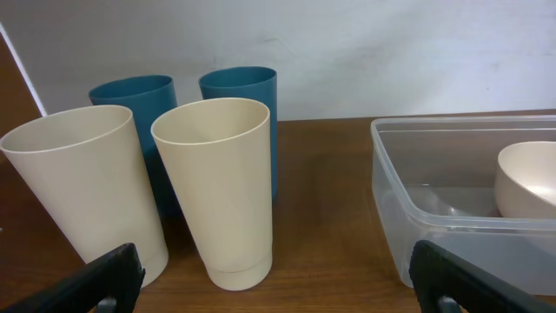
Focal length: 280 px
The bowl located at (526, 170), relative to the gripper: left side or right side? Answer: right
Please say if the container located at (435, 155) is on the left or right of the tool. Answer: right
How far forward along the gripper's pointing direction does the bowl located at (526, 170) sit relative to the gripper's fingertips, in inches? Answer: approx. 9.0 in
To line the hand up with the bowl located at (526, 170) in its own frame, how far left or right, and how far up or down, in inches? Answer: 11.9 in to the right and 3.7 in down
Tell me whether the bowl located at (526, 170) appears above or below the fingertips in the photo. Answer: above
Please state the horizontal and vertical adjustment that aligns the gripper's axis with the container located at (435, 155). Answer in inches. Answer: 8.1 in to the right and 3.4 in down
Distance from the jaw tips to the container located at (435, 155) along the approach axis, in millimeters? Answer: approx. 260 mm
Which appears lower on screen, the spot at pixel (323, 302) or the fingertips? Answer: the spot at pixel (323, 302)
